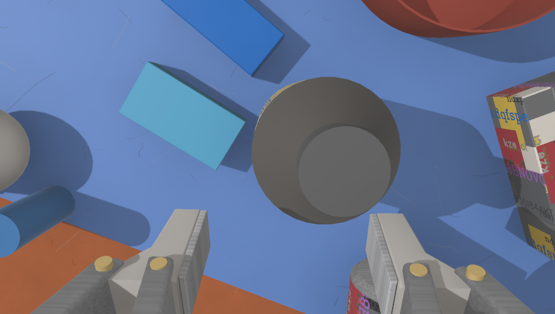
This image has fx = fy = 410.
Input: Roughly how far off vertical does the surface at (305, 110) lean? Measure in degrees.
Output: 35
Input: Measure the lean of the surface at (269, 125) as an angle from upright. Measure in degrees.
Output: 35
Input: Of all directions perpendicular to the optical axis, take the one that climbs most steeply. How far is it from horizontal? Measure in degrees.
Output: 9
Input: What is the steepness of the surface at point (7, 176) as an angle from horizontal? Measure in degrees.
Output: 74
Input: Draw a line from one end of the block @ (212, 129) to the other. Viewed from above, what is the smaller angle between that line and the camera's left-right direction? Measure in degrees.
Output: 32
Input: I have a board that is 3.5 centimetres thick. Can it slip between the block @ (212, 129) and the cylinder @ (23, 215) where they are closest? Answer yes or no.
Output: Yes
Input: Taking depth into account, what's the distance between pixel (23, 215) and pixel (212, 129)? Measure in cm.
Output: 11.1
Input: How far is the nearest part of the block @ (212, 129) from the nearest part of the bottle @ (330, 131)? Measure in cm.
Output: 0.7
